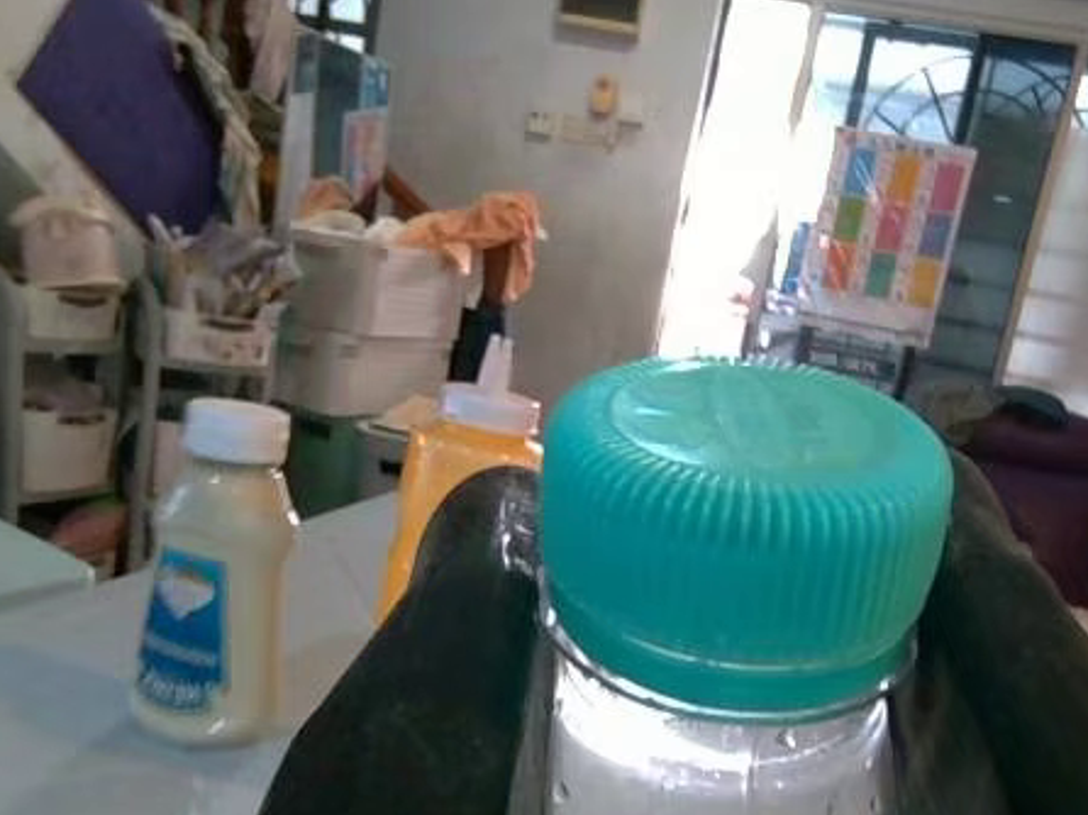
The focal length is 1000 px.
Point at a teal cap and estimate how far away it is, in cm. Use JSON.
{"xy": [745, 518], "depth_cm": 6.2}
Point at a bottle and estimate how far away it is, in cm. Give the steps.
Location: (208, 684)
Edges: (198, 742), (246, 404)
Size in the image = √((246 − 198)² + (742 − 404)²) = 341 px
Physical size ≈ 13.3 cm
Distance from the camera = focal length × physical size ÷ size in the image = 1000 × 13.3 ÷ 341 = 39.0 cm
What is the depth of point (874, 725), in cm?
7.5
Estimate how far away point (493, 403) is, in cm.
34.4
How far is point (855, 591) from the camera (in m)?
0.065
